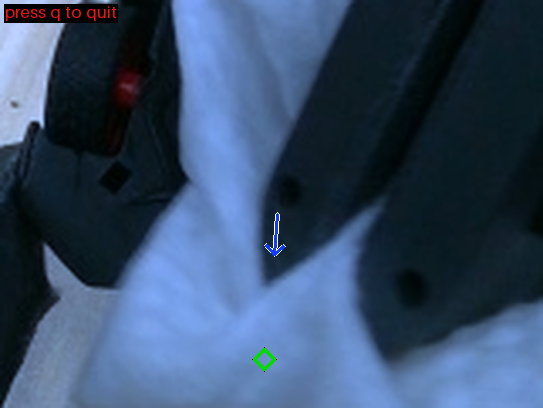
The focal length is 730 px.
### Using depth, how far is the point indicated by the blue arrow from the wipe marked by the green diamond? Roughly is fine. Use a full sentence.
The distance of the point indicated by the blue arrow from the wipe marked by the green diamond is about 1 cm.

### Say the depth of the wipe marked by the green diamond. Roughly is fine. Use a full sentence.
The camera sees the wipe marked by the green diamond at a depth of 6 cm.

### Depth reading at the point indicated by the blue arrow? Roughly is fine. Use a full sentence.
The point indicated by the blue arrow has a depth from the camera of 6 cm.

